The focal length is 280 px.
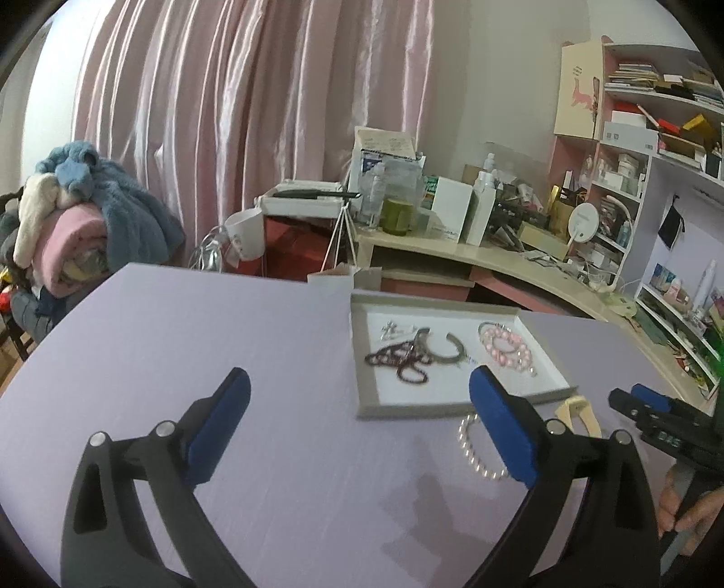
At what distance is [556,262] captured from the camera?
0.862 m

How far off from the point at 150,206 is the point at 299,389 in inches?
39.97

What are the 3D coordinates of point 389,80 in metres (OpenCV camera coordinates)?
(0.106, -0.814, 0.819)

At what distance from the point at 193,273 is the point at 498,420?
1.613 ft

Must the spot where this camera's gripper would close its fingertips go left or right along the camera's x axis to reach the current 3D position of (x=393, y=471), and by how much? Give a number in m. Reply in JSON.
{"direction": "right", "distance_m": 0.028}

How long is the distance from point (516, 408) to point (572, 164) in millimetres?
1512

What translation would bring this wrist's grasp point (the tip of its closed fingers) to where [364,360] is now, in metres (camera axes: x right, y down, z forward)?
(0.003, 0.040, 0.185)

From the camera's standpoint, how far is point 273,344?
1.038ft

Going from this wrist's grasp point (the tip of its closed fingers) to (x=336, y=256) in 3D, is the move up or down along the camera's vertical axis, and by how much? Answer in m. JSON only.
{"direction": "up", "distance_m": 0.136}

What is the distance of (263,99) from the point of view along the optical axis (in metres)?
0.772

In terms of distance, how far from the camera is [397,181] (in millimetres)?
746

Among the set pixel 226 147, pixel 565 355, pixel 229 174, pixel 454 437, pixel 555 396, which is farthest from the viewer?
pixel 229 174

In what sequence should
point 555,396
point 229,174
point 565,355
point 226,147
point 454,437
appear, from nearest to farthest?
point 454,437
point 555,396
point 565,355
point 226,147
point 229,174

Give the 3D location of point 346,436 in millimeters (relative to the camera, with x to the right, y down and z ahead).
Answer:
(-13, 127, 228)

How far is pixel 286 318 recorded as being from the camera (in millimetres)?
365

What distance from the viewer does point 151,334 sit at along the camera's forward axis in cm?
28.2

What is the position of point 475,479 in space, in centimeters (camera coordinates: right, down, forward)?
(10.3, 16.6, 19.5)

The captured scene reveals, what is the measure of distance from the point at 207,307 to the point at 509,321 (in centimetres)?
48.2

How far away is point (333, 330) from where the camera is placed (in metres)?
0.359

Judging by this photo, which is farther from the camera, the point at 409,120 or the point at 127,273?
the point at 409,120

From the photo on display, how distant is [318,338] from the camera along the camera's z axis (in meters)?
0.341

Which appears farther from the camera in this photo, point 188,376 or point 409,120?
point 409,120

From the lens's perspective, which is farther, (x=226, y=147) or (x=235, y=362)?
(x=226, y=147)

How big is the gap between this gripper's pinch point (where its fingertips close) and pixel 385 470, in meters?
0.135

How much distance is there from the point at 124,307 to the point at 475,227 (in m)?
0.920

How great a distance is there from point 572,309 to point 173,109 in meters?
1.568

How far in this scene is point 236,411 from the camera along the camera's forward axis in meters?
0.090
